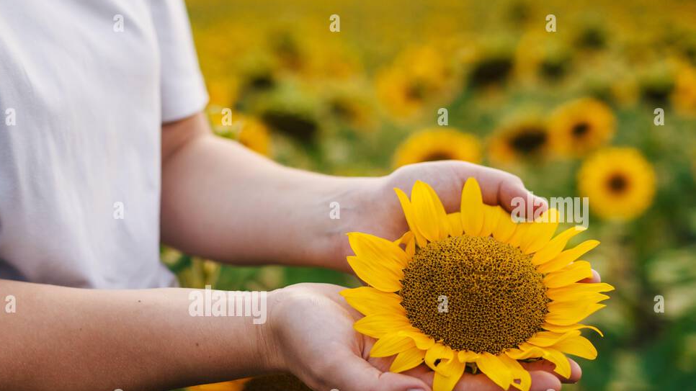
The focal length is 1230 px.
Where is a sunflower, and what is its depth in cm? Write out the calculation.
Pixel: (473, 291)
Opposite edges: (355, 272), (602, 306)
Size in pixels = sqrt((602 - 355)^2 + (306 - 272)^2) = 249 px
Actual size: about 15.5 cm
Distance = focal length * actual size / size in pixels = 1230 * 15.5 / 249 = 76.6 cm
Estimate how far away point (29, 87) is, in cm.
76.8
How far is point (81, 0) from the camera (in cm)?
82.5
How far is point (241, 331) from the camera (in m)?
0.757
